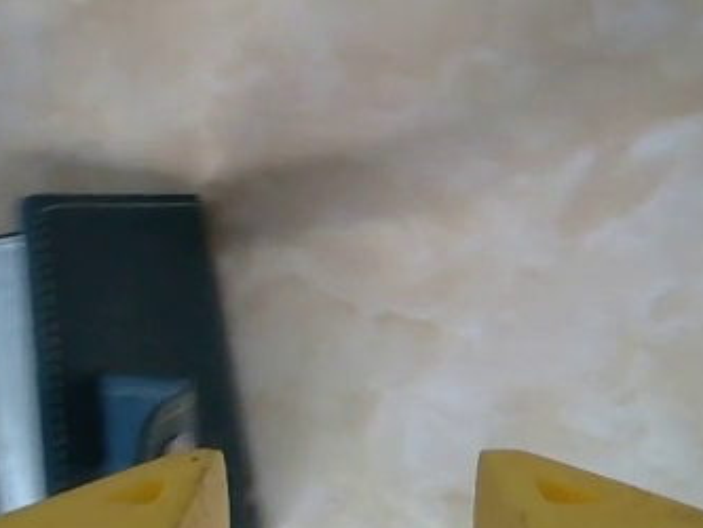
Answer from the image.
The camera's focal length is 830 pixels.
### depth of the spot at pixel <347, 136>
I'd say 228 mm.

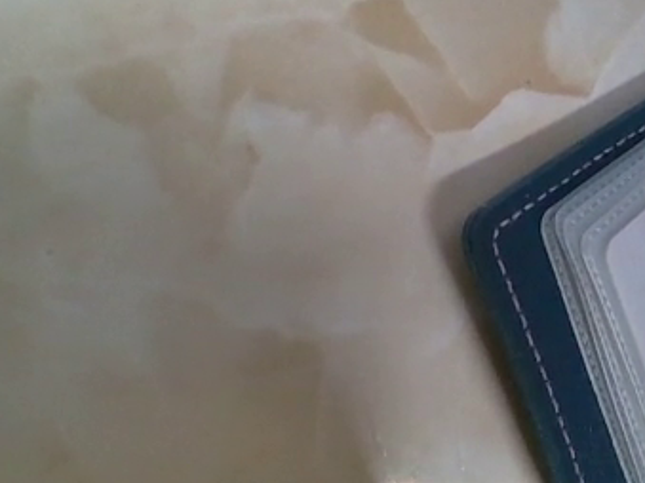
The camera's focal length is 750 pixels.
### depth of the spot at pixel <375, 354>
I'd say 102 mm.

